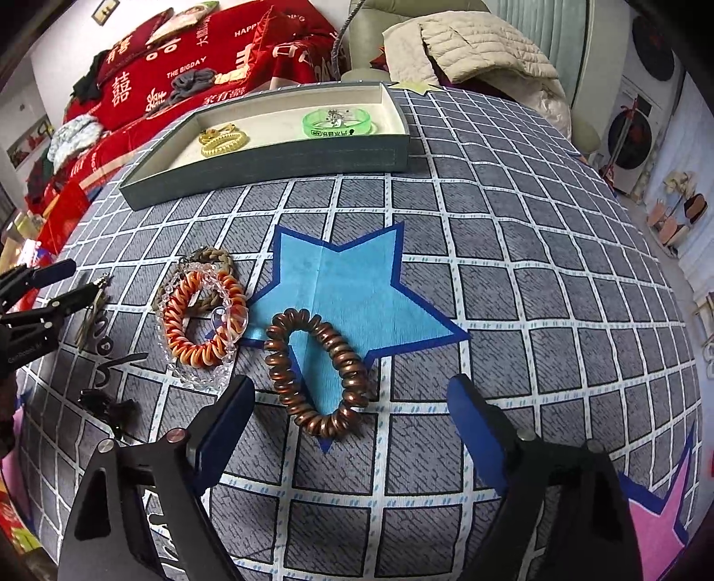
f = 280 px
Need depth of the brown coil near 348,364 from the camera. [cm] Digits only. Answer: 11.3
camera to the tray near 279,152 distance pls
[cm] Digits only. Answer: 18.6
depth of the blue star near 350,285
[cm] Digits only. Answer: 15.0
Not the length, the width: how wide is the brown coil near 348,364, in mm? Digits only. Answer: 37
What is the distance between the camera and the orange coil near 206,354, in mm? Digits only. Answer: 122
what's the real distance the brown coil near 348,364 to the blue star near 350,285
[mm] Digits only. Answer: 51
